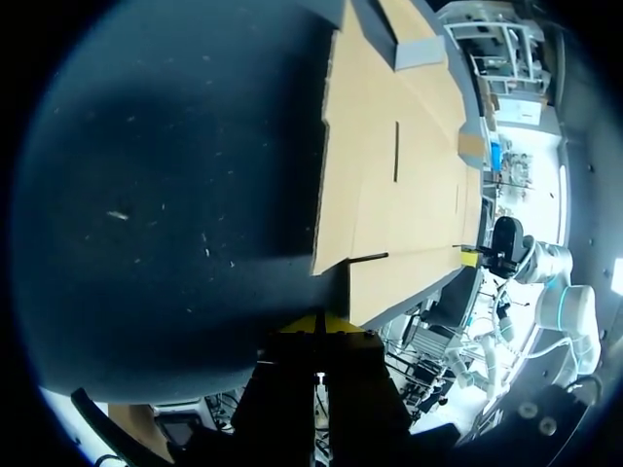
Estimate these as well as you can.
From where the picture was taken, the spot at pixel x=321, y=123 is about 79 mm away.
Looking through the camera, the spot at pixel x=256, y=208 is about 69 mm away.
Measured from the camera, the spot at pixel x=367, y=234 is 112 mm away.
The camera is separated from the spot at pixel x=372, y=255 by 118 mm.
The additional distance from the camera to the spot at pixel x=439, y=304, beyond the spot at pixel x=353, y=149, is 986 mm.
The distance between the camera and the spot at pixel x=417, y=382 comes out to 1471 mm.
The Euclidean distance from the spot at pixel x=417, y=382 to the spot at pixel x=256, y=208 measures 2200 mm.
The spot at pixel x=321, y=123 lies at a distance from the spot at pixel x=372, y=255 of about 78 mm.
